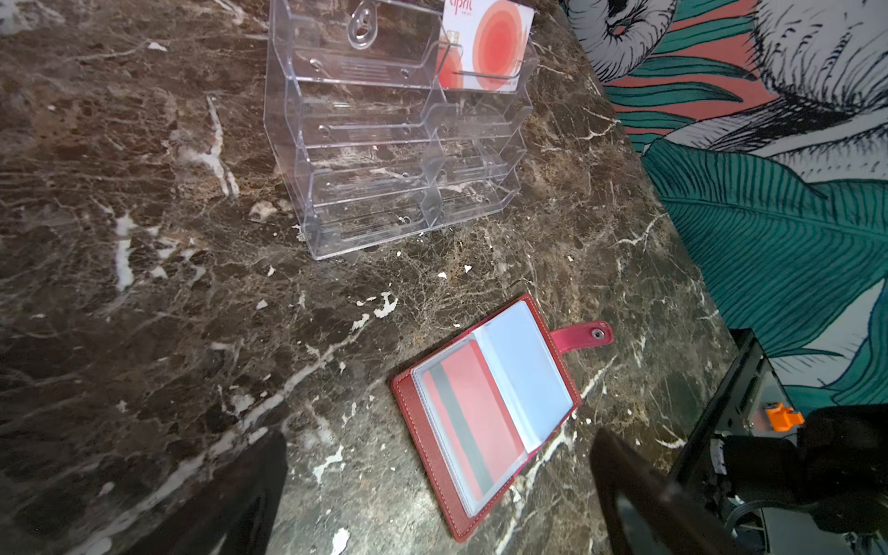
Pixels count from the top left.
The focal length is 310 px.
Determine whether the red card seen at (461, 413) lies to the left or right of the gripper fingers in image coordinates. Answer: right
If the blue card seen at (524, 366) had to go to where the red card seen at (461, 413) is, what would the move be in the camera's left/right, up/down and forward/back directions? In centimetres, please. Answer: left by 5.6 centimeters, then down by 1.8 centimeters, then back by 4.2 centimeters
